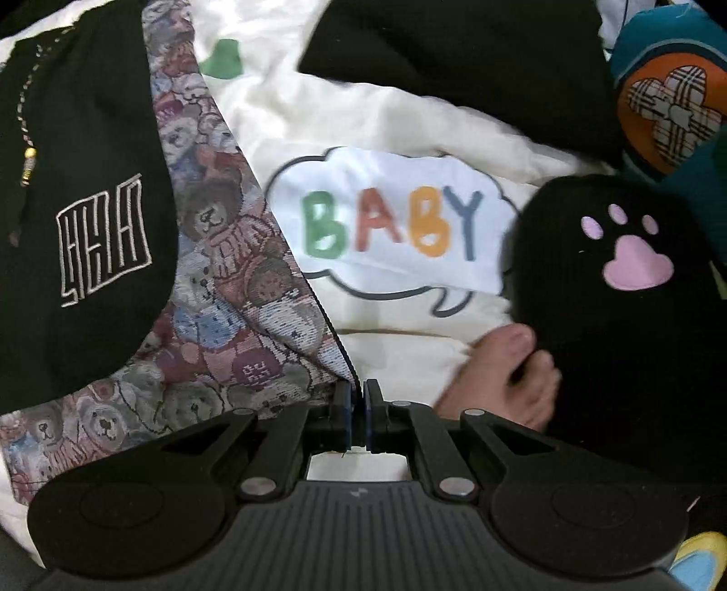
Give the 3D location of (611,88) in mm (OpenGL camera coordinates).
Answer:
(224, 198, -194)

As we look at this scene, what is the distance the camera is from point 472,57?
0.624 feet

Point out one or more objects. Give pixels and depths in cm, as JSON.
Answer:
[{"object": "cream bedding", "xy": [391, 113], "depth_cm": 21.2}]

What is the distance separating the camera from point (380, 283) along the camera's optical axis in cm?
20.3

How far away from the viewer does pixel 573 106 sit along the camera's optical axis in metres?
0.195

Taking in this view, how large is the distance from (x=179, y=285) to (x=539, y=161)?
0.269 metres

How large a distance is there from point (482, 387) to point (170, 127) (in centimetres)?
25.7

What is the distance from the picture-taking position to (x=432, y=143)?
0.216 meters

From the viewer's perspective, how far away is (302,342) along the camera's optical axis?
16.7cm

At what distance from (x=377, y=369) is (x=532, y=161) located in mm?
197

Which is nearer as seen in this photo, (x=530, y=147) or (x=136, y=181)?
(x=136, y=181)

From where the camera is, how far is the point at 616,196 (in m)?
0.189

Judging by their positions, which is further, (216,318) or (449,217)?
(449,217)

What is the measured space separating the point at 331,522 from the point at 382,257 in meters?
0.181

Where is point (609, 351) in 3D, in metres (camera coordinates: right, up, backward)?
(0.147, -0.026, -0.163)

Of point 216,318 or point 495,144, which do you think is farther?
point 495,144

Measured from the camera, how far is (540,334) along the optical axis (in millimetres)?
197

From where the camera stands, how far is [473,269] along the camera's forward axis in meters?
0.223
